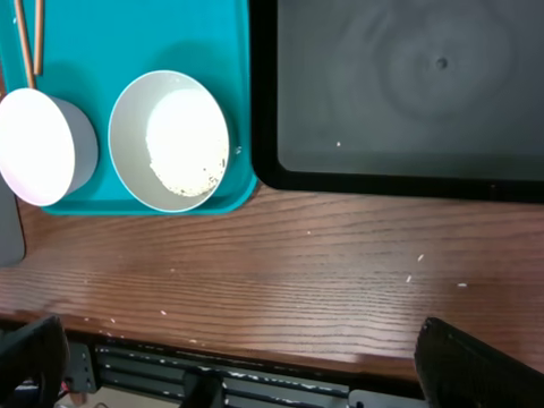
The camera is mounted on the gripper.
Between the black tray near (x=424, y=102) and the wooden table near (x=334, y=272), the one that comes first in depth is the black tray.
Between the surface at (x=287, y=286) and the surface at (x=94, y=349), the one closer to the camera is the surface at (x=287, y=286).
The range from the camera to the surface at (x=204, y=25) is 32.2 cm.
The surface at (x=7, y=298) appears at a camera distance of 49.4 cm.
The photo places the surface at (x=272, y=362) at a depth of 37.5 cm.
